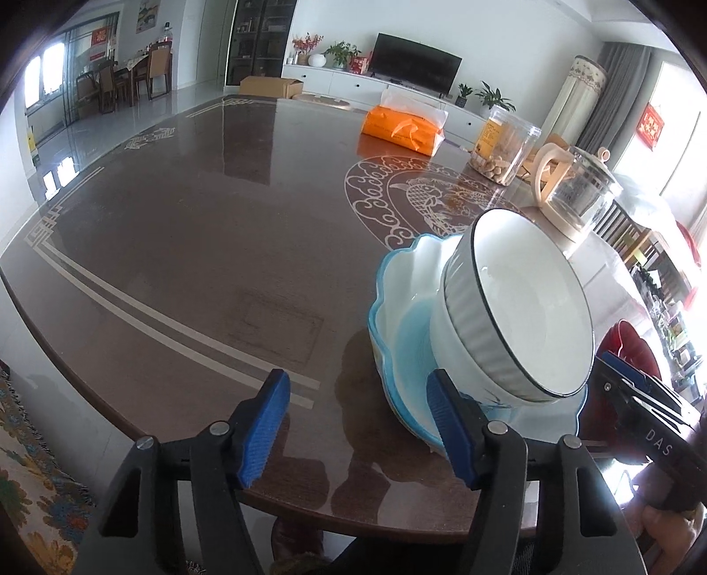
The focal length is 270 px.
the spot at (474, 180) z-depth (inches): 17.3
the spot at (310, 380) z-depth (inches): 6.4
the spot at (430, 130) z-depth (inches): 16.5
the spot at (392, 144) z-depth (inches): 17.4
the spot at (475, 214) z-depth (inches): 13.8
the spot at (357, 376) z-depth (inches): 6.8
